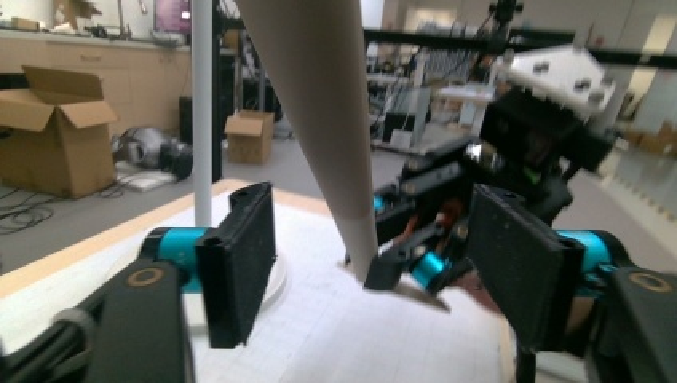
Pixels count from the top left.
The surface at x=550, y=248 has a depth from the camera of 0.2ft.
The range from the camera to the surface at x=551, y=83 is 0.6ft.
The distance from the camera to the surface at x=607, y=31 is 13.6ft.
